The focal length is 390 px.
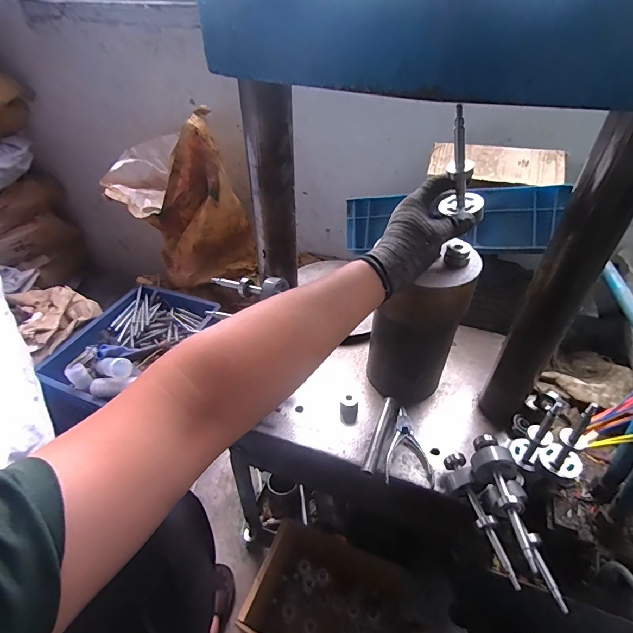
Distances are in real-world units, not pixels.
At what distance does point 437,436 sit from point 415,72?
1.649ft

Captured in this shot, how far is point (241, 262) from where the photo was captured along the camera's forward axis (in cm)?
126.0

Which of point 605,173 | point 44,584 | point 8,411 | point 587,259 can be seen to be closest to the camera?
point 44,584

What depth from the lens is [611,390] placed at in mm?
738

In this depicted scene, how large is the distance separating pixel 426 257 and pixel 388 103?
756mm

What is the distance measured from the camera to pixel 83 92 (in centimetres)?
126.9

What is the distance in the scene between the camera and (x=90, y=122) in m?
1.348

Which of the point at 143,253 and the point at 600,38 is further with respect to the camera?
the point at 143,253

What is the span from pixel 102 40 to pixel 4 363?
93.6 centimetres

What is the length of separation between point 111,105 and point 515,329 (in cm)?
137.2

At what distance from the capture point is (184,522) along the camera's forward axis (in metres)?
0.468

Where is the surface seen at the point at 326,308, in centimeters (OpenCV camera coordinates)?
(1.0, -0.8, 39.3)

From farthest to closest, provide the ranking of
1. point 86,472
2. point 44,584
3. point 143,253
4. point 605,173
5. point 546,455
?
point 143,253, point 546,455, point 605,173, point 86,472, point 44,584

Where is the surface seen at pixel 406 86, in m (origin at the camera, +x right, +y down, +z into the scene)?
(0.080, -0.203, 0.351)

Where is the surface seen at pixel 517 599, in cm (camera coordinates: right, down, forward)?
(31.9, 45.0, 60.9)

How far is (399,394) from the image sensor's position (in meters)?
0.652

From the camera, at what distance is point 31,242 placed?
1453 millimetres

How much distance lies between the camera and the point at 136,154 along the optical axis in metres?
1.146

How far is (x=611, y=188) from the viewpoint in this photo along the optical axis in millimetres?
398

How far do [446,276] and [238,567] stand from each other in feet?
2.565

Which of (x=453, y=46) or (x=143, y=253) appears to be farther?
(x=143, y=253)

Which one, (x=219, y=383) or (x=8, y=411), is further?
(x=8, y=411)

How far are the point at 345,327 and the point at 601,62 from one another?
1.007 feet
